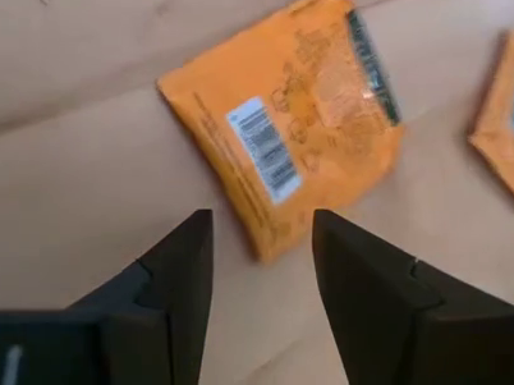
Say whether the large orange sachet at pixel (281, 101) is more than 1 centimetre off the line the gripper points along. Yes
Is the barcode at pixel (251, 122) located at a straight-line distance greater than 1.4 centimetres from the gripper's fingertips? Yes
